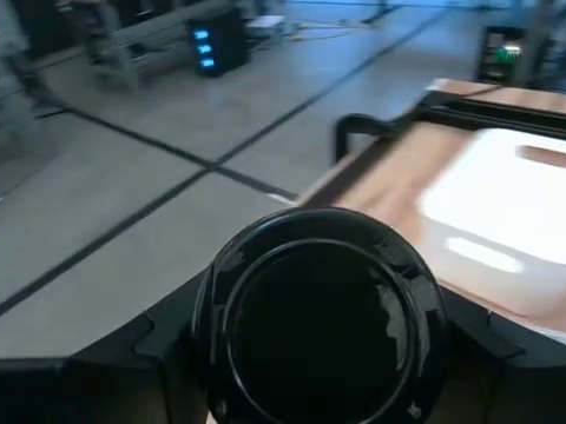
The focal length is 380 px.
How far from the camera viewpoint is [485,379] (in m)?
0.06

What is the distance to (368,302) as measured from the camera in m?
0.07

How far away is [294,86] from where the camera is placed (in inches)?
121.30

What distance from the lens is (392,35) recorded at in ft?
12.32

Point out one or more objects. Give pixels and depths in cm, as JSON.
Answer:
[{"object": "black cap", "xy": [320, 317], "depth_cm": 6.6}]

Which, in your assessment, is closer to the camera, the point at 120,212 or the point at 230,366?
the point at 230,366

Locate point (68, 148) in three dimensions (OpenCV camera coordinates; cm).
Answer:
(-154.4, -45.5, 270.1)

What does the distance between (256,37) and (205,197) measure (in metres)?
2.63

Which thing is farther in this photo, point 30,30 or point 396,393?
point 30,30

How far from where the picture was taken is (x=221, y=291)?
66mm

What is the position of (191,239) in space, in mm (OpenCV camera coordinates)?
(-433, 131, 1794)

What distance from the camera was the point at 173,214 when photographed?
1957 mm

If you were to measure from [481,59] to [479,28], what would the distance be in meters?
1.85

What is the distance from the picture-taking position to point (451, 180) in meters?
0.40

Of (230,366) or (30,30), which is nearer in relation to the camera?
(230,366)

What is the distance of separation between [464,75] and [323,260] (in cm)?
323.5

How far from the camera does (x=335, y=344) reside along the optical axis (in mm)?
65

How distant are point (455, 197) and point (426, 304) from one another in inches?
13.38
